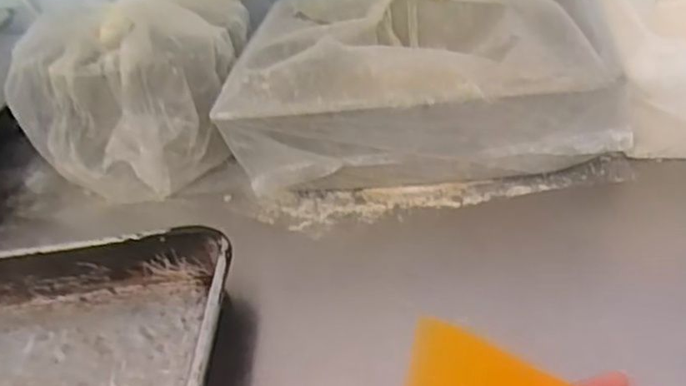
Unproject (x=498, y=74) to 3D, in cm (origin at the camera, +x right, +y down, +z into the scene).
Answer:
(11.8, -9.0, 50.0)

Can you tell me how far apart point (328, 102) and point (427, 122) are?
77 millimetres

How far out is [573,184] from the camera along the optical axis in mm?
547

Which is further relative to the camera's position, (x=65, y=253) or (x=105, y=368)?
(x=65, y=253)

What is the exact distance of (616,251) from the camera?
49.5 centimetres

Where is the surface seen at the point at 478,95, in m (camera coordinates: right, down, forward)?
(0.102, -0.073, 0.496)

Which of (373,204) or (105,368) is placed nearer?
(105,368)

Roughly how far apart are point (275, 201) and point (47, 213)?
223mm

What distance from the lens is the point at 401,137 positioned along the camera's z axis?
543 millimetres

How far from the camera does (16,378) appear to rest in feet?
1.608

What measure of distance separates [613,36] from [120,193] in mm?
458

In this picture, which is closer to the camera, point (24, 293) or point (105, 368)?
point (105, 368)

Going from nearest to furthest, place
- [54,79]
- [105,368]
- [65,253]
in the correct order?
[105,368]
[65,253]
[54,79]

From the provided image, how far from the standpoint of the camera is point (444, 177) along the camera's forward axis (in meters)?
0.583

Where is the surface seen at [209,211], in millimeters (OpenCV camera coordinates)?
(-116, 17, 616)

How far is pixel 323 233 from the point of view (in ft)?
1.839

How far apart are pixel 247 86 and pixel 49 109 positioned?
20.8 cm

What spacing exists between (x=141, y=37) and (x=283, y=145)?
0.485 feet

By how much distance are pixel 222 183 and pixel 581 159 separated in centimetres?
33.2

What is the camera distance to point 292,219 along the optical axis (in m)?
0.584

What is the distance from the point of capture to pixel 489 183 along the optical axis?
22.50 inches

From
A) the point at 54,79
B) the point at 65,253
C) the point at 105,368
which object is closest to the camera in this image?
the point at 105,368

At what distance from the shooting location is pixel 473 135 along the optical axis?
532mm
